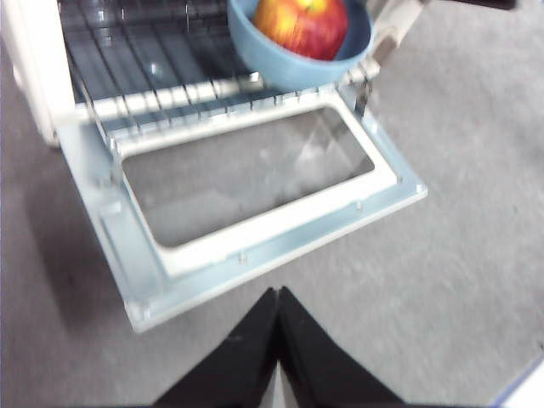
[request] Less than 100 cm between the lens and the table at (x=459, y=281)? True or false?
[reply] True.
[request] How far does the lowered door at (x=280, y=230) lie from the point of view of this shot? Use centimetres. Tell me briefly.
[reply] The depth is 31.6 cm.
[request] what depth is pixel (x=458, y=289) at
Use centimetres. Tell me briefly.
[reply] Roughly 40.0 cm.
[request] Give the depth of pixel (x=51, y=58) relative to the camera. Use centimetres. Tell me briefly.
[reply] Roughly 24.3 cm from the viewpoint.
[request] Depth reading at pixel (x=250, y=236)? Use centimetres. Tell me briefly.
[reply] The camera is 30.5 cm from pixel (x=250, y=236).
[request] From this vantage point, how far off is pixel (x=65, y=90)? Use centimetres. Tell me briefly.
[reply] About 27.2 cm from the camera.
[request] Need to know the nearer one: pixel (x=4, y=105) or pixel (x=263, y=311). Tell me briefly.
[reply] That would be pixel (x=263, y=311).
